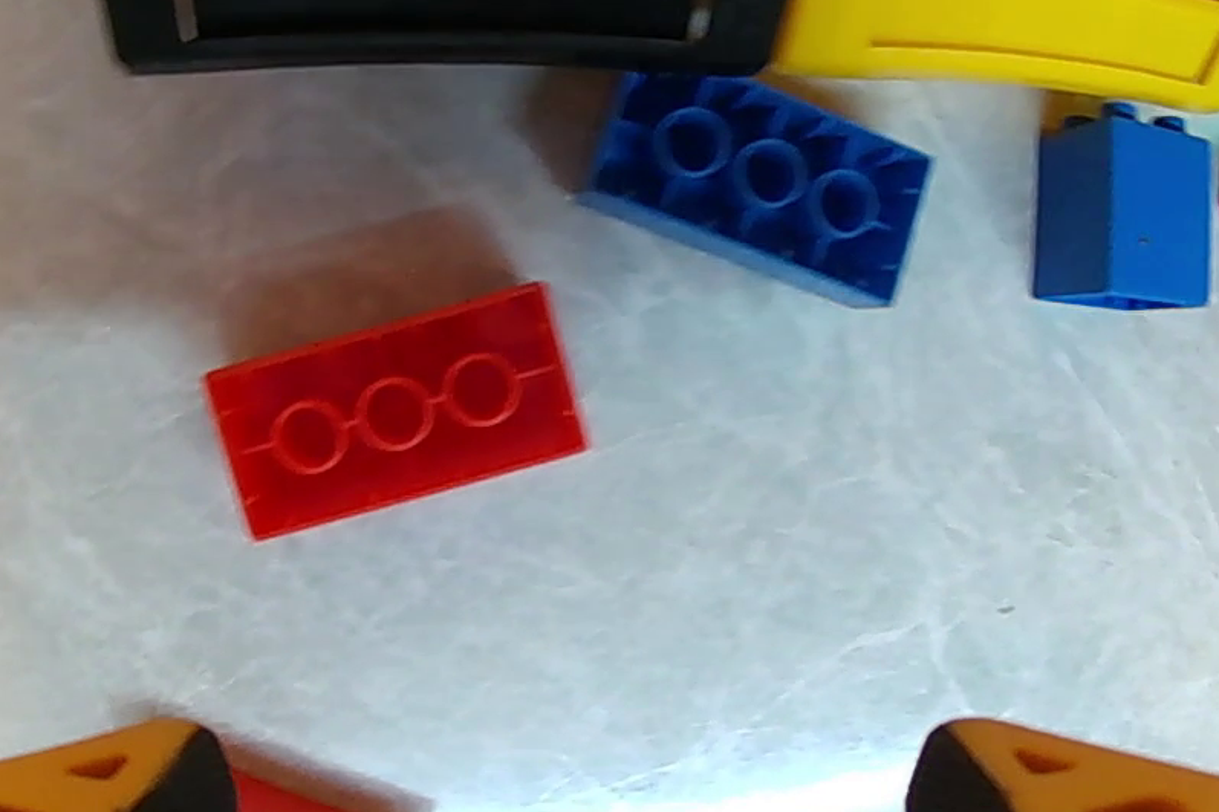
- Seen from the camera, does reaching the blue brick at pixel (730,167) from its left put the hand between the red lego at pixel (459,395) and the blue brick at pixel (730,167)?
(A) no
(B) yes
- B
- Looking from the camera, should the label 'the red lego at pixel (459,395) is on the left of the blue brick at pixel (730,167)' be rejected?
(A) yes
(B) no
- B
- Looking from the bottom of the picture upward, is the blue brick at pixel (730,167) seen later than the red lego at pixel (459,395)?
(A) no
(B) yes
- B
